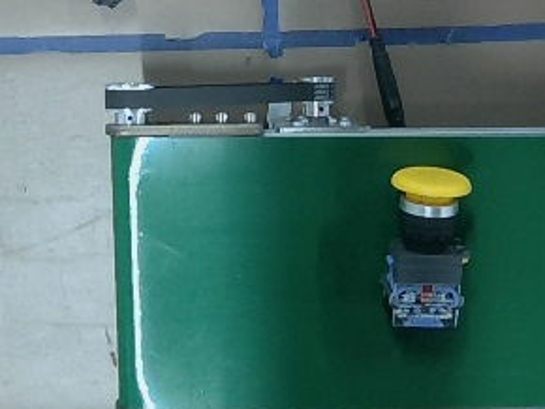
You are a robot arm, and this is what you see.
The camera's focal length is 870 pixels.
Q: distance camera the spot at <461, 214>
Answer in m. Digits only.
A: 0.457
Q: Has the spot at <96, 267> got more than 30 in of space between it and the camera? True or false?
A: false
